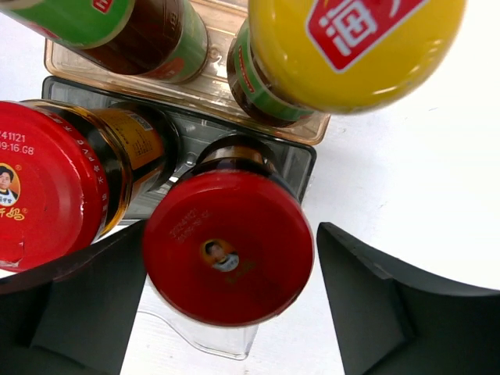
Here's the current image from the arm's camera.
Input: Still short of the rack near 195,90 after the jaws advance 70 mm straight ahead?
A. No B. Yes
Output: B.
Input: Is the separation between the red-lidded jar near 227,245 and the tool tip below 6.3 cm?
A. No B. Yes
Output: B.
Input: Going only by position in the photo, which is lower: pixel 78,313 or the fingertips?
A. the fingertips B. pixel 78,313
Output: B.
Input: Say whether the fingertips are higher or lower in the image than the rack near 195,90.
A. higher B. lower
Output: B.
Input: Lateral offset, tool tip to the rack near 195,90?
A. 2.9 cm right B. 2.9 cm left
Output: B.
